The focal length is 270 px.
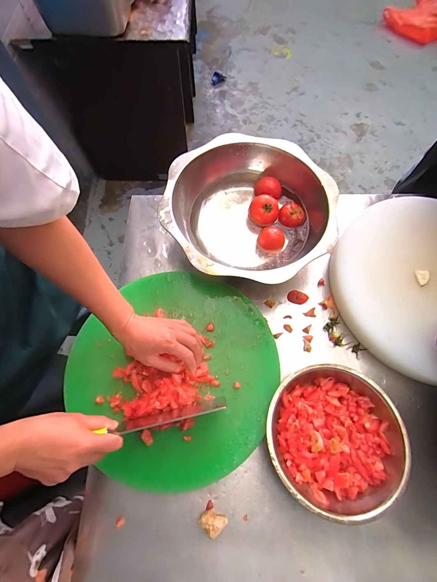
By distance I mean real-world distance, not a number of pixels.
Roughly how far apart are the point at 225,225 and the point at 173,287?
0.848 ft

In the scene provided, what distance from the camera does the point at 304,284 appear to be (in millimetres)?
651

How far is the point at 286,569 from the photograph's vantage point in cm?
43.5

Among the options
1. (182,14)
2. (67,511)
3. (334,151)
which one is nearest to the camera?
(67,511)

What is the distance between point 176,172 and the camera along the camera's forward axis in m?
0.63

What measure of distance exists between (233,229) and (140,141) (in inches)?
42.29

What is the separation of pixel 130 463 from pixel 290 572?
30.5 cm

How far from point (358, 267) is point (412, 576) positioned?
547 mm

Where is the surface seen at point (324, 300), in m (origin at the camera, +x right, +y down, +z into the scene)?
(0.241, 0.021, 0.622)

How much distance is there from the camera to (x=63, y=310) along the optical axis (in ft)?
1.83

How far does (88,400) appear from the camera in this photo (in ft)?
1.58

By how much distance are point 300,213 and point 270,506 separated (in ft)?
1.98

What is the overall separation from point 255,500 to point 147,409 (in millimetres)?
247

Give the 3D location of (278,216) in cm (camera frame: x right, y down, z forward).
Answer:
(15.1, -18.8, 68.7)

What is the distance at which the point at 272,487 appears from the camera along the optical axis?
1.588 feet

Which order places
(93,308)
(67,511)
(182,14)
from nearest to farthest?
(93,308) < (67,511) < (182,14)

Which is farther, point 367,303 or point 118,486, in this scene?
point 367,303

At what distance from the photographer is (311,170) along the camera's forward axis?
0.65 m

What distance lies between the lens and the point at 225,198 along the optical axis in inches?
29.12

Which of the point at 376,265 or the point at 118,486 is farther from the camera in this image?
the point at 376,265

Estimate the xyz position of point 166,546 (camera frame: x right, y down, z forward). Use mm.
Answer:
(-86, 420, 449)

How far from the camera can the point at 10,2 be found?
1021mm

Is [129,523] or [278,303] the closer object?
[129,523]
